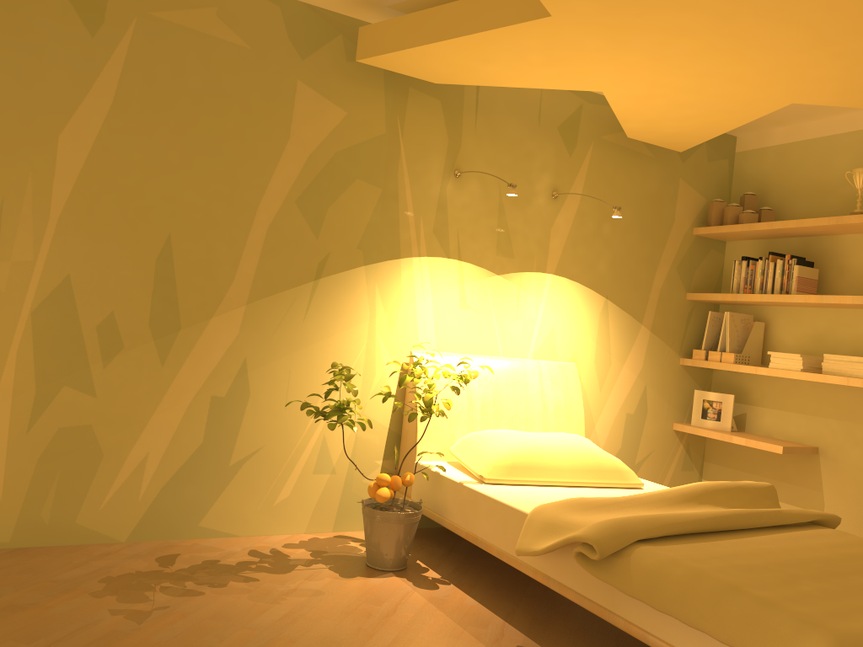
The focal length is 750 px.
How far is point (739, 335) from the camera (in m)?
4.356
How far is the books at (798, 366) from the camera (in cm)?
403.6
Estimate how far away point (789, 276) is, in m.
4.110
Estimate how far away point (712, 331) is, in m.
4.509
